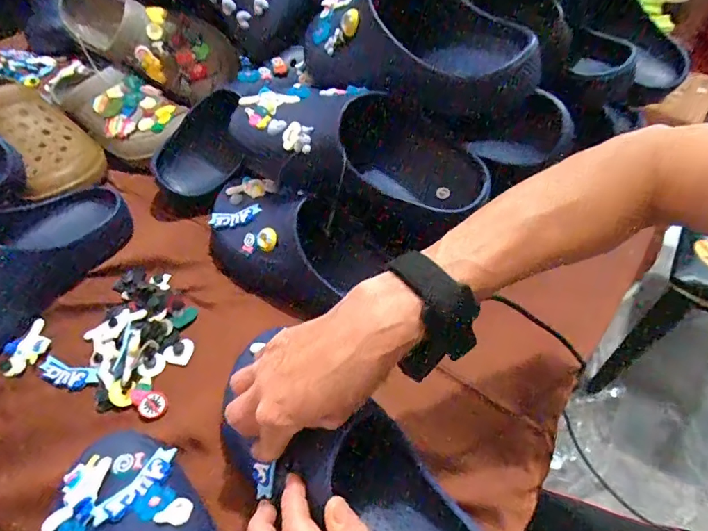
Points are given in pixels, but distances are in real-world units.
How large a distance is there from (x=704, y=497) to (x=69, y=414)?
1.146 m

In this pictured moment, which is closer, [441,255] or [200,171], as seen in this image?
[441,255]

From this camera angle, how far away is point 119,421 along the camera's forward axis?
41.5 centimetres

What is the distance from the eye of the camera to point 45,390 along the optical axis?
17.16 inches

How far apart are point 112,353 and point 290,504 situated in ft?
0.795

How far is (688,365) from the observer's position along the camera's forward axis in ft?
3.329

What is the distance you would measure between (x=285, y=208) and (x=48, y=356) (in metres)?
0.274

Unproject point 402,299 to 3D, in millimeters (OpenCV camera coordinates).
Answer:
(29, 20, 278)

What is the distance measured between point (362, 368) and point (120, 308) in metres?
0.325

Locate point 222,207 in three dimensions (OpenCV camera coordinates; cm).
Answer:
(-15.0, -6.6, 52.9)

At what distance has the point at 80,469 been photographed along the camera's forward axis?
1.117ft

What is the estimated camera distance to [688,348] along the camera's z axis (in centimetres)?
100.5

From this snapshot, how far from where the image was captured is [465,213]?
43.6cm

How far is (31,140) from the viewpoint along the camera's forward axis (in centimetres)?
58.5

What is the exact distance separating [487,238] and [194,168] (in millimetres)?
406

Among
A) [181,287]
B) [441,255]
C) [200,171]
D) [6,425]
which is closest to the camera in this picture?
[441,255]

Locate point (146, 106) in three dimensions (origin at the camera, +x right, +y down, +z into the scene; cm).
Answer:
(-28.3, -21.7, 63.3)

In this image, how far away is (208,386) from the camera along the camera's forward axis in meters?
0.445

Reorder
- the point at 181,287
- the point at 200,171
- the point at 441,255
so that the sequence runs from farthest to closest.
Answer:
1. the point at 200,171
2. the point at 181,287
3. the point at 441,255

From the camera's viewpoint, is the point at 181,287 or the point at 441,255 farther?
the point at 181,287

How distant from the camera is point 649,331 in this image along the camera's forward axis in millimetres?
836

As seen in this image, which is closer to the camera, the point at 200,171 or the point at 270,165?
the point at 270,165

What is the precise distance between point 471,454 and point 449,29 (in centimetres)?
40.8
